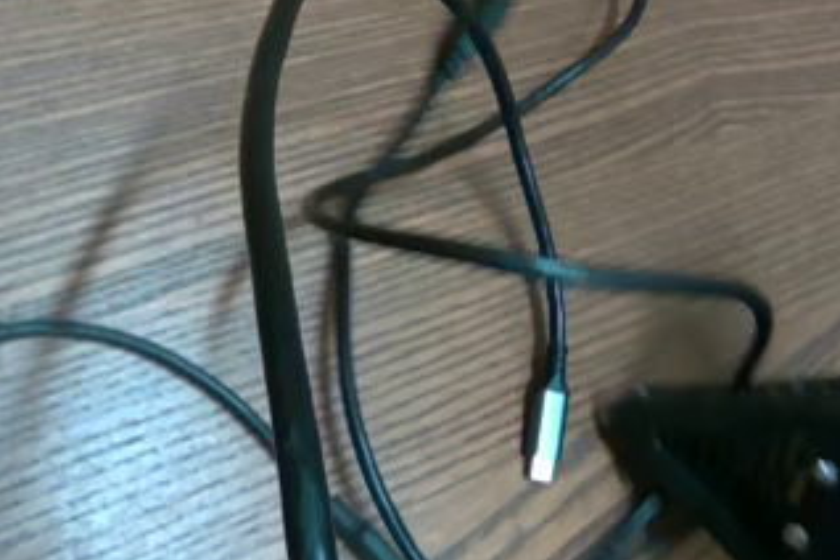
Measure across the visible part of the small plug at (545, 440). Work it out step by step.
Physical size ≈ 3.4 cm
Edges: (539, 482), (556, 375)
Size in pixels = √((556 - 539)² + (482 - 375)²) = 108 px
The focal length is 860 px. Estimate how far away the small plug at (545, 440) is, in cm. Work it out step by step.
Depth = focal length · physical size / size in pixels = 860 · 3.4 / 108 = 27.1 cm
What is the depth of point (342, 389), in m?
0.25
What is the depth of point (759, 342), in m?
0.32
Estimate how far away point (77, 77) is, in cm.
23.2
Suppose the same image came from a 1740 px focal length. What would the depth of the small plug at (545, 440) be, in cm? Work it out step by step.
Depth = focal length · physical size / size in pixels = 1740 · 3.4 / 108 = 54.8 cm
